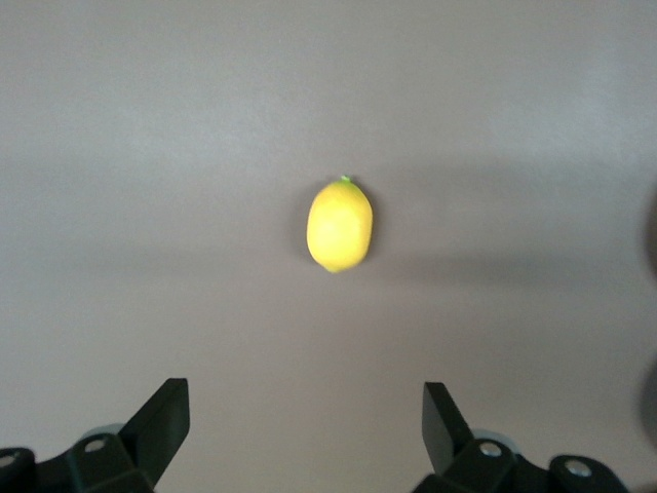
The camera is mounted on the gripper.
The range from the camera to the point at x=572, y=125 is 15.2 inches.
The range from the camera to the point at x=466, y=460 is 4.0 inches.
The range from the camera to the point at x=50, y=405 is 19.8 inches.
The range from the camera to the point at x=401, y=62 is 15.1 inches.
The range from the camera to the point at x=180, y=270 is 17.7 inches.
